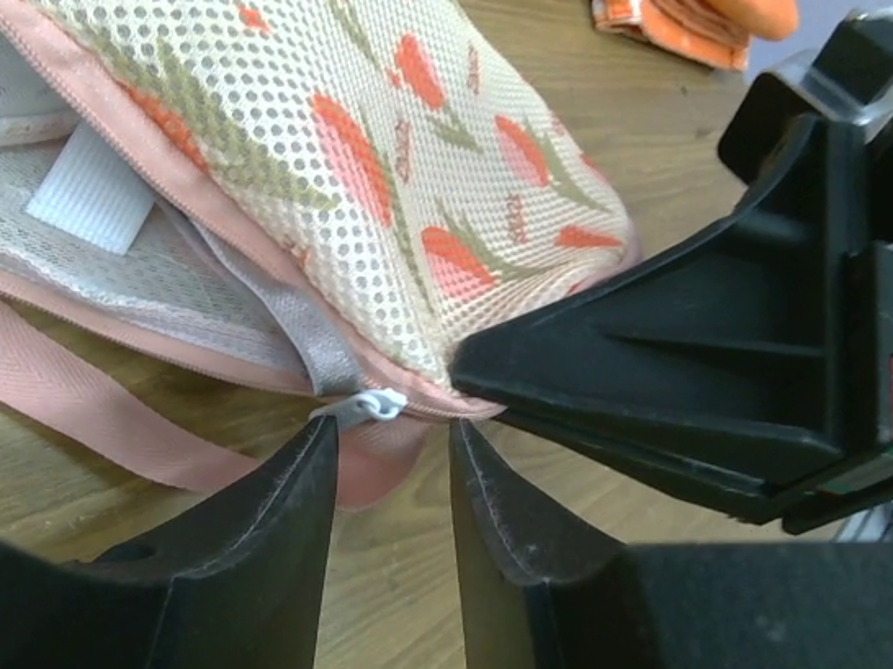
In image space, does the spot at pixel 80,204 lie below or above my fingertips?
above

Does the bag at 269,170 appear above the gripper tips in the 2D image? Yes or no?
yes

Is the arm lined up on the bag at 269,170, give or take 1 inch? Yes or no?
no

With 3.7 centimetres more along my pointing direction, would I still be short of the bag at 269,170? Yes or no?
no

